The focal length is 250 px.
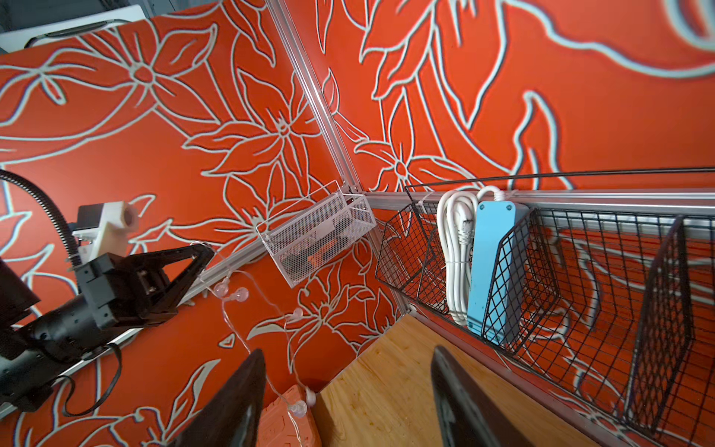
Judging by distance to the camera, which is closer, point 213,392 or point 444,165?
point 444,165

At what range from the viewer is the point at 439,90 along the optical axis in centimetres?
37.5

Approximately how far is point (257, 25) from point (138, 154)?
0.40m

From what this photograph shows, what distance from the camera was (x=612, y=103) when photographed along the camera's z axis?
23.3 centimetres

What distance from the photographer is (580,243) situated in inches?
12.41

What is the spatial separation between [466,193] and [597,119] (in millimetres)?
146

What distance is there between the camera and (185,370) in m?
0.61

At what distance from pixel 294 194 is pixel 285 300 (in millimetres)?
281

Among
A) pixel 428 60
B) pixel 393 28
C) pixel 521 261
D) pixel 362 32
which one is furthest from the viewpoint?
pixel 362 32

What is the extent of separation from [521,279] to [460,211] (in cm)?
10.6

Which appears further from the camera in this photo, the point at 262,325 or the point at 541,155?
the point at 262,325

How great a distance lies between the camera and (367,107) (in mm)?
541

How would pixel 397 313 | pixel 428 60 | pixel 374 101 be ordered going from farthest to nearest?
pixel 397 313 → pixel 374 101 → pixel 428 60

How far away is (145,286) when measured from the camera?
0.25 m

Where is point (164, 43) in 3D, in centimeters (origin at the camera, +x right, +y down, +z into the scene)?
(-40.1, -35.1, 54.0)

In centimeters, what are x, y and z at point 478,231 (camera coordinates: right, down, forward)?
(17.0, 1.6, 33.1)

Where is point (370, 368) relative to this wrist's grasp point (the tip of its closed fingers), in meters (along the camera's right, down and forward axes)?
(0.057, 0.345, 0.610)

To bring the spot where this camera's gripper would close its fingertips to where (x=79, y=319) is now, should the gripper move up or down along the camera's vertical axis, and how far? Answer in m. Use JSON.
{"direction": "down", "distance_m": 0.046}

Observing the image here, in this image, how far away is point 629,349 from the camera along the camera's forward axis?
32.9 centimetres

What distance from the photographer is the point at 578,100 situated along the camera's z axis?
25.1cm

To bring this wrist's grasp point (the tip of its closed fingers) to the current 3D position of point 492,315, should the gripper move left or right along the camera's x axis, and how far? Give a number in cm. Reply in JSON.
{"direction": "right", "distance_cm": 16.7}

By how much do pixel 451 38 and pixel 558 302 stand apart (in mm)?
390

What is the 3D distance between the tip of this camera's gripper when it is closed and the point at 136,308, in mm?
255

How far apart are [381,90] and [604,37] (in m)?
0.32

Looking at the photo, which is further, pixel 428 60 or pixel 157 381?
pixel 157 381

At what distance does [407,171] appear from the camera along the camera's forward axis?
535mm

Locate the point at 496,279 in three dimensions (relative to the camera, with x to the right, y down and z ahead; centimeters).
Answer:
(17.0, 6.7, 28.8)
